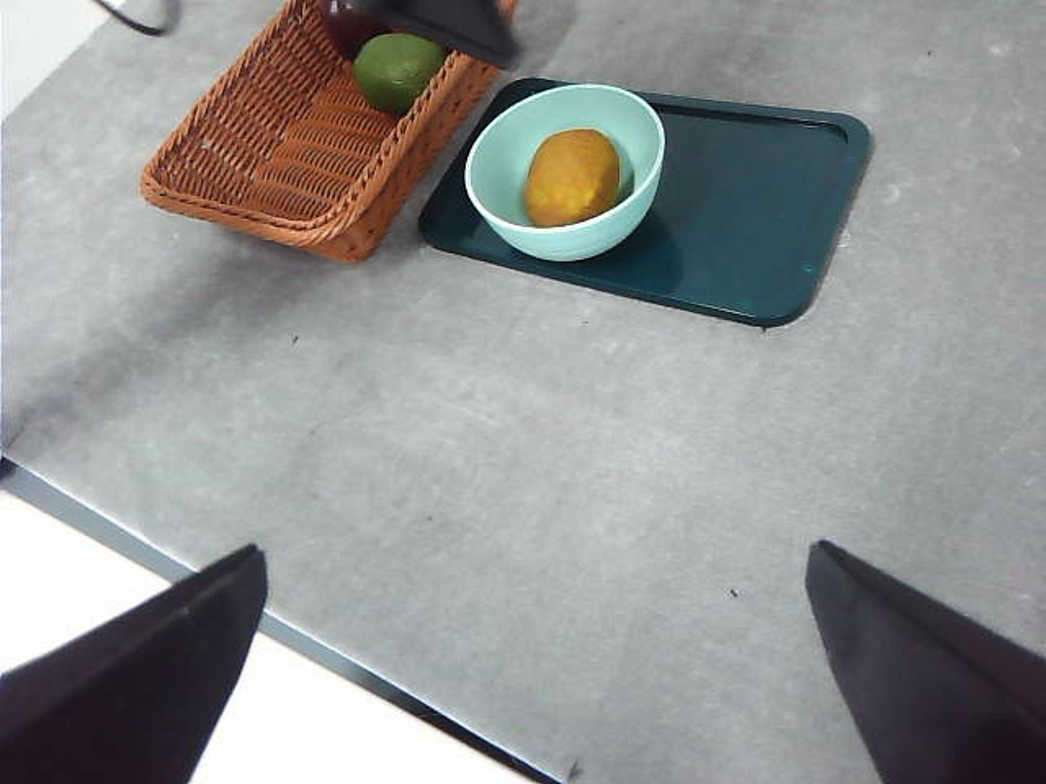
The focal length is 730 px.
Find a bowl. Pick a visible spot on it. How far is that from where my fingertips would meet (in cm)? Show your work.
Where the fingertips would meet: at (542, 567), depth: about 12.3 cm
Bowl: at (499, 165), depth: about 47.2 cm
Ahead = object depth - fingertip depth = 47.2 - 12.3 = 34.9 cm
Right of the fingertips: about -2.5 cm
Down from the fingertips: about -17.3 cm
Total distance = sqrt(ahead^2 + right^2 + down^2) = sqrt(34.9^2 + (-2.5)^2 + (-17.3)^2) = 39.0 cm
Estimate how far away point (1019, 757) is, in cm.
7.6
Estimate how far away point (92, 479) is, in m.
0.47
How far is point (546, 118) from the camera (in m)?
0.48
